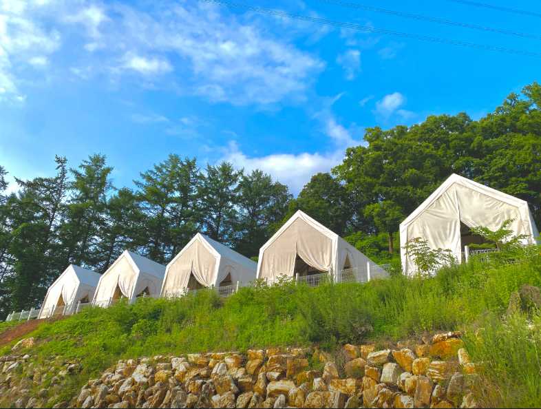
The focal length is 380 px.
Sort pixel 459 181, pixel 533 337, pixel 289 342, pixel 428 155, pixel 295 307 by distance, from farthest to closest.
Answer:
pixel 428 155
pixel 459 181
pixel 295 307
pixel 289 342
pixel 533 337

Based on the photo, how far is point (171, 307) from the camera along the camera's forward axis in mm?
12383

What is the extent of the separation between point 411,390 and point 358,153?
2606 cm

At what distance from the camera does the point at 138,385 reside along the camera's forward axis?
839 centimetres

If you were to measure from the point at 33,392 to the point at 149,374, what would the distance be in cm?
349

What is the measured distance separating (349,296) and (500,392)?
3973mm

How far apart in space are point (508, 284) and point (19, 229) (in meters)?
35.7

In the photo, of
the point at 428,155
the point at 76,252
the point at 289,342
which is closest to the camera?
the point at 289,342

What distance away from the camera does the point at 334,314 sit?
7.75 metres

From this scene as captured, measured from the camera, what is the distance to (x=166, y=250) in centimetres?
3691

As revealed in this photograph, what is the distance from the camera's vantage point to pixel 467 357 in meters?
5.58

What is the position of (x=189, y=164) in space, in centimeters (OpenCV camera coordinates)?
(-884, -440, 4112)

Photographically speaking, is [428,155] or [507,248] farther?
[428,155]

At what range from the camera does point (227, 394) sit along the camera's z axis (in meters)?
6.88

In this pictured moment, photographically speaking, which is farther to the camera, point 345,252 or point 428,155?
point 428,155

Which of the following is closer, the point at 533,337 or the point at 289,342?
the point at 533,337

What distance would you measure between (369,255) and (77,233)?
2635 cm

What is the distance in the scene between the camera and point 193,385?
299 inches

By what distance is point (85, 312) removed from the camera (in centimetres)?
1507

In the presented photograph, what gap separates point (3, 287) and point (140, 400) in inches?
1232

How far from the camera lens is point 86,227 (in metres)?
35.6

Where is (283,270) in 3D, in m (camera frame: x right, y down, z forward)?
(0.57, 2.83, 16.05)

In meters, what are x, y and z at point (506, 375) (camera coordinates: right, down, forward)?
(3.10, 2.25, 4.94)
